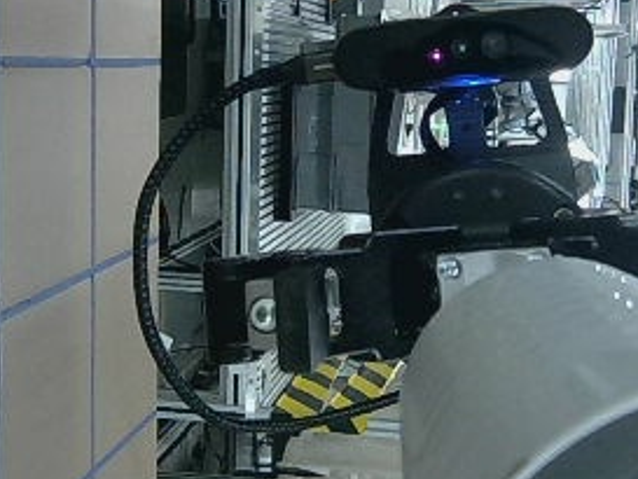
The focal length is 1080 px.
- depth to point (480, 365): 17.0 centimeters
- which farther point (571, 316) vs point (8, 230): point (8, 230)
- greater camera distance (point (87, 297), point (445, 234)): point (87, 297)
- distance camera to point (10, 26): 99.7 centimeters
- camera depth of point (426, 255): 28.7 centimeters
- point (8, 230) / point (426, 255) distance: 80.3 centimeters
